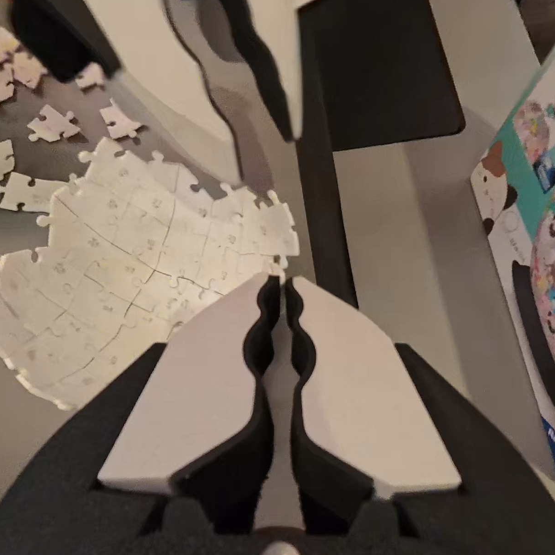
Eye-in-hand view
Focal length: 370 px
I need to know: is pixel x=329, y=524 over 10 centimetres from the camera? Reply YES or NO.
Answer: YES
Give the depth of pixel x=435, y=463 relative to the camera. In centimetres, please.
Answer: Around 6.3 centimetres.
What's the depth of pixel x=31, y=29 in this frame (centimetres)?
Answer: 13.1 centimetres from the camera.
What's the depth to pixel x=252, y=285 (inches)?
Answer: 4.7 inches from the camera.
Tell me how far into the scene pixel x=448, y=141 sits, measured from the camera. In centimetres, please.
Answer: It's 26.2 centimetres away.
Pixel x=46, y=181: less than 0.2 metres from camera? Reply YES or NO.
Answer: NO
